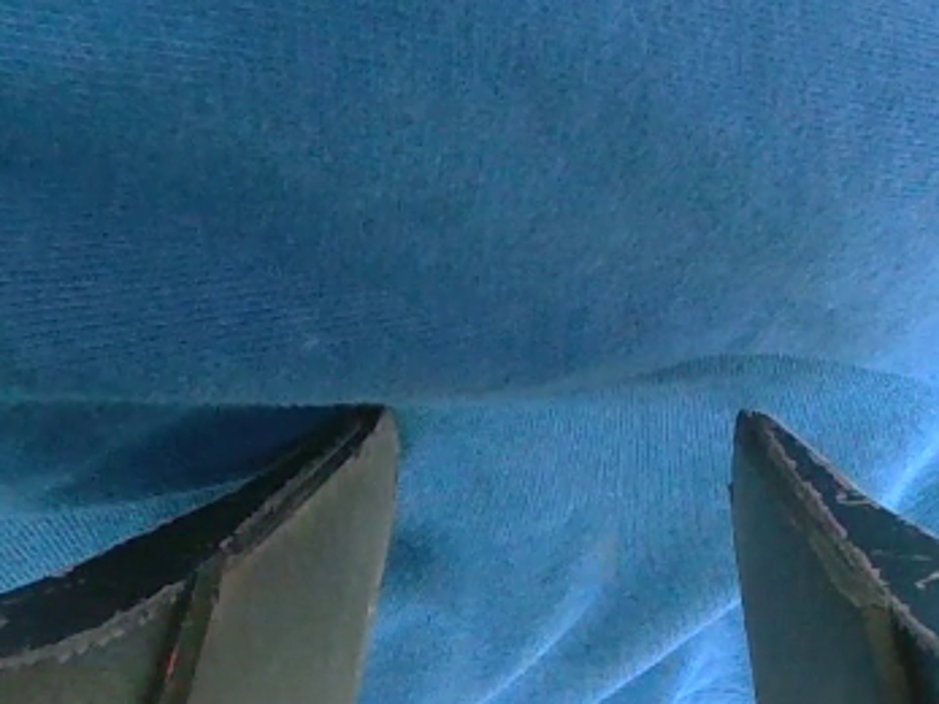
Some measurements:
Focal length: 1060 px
1. Distance of the blue cloth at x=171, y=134 from the lens?
3.2 in.
2. Relative to the hand, does the blue cloth fall on the left or right?
Left.
